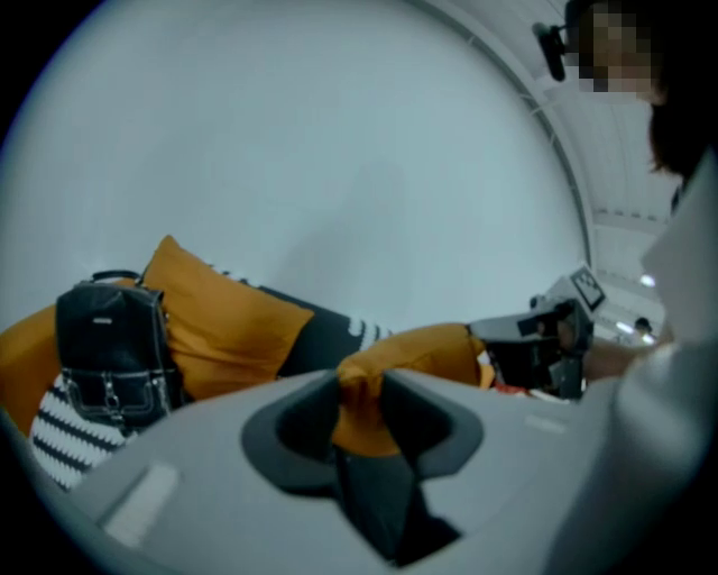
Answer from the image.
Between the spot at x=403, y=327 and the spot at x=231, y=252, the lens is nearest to the spot at x=231, y=252.
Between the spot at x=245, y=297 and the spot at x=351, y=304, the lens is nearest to the spot at x=245, y=297.
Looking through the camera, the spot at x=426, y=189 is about 59.2 cm away.
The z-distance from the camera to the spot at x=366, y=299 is 64.9 cm.
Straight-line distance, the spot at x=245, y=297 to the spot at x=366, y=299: 41.4 cm.
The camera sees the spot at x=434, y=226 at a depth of 64.2 cm.
